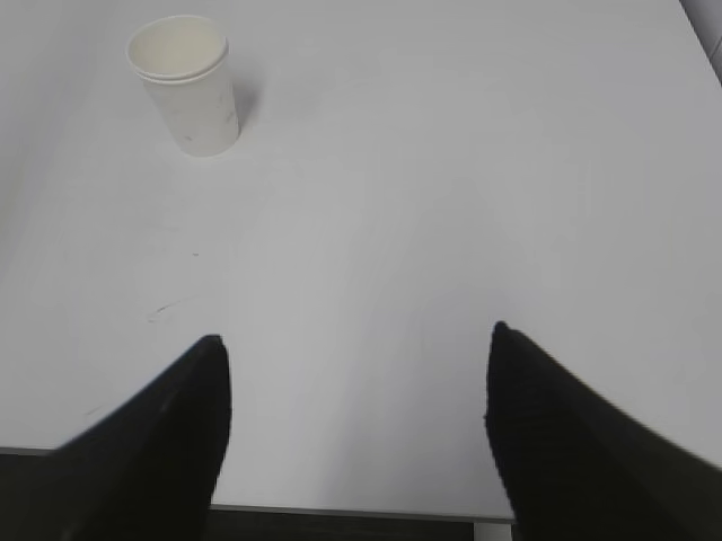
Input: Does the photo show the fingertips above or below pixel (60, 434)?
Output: Above
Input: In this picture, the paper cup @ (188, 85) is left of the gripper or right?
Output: Left
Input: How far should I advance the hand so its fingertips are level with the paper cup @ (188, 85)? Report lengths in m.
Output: 0.309 metres
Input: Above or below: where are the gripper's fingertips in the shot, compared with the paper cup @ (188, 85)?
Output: Below
